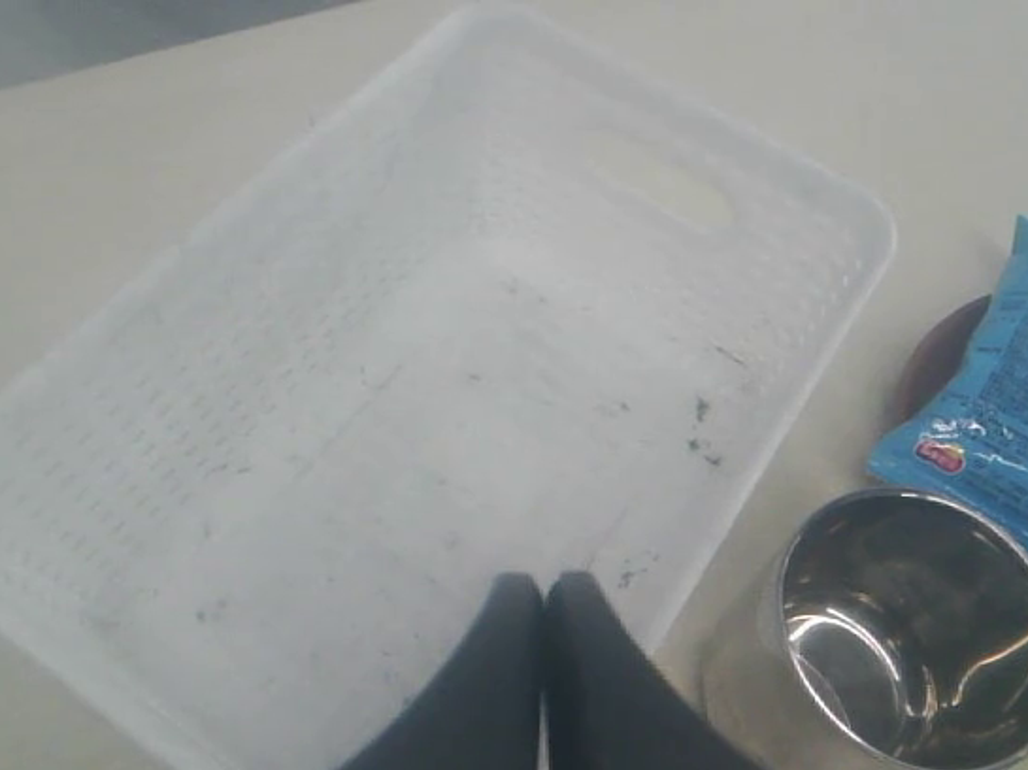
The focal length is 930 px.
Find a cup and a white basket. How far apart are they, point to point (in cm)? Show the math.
Cup: at (896, 661), depth ≈ 26.8 cm
White basket: at (519, 321), depth ≈ 33.2 cm
Difference across the image ≈ 15.1 cm
Depth difference = 33.2 - 26.8 = 6.4 cm
Distance = √(difference across the image² + depth difference²) = √(15.1² + 6.4²) = 16.4 cm
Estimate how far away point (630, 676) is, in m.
0.088
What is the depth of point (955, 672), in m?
0.252
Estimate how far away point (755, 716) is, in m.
0.239
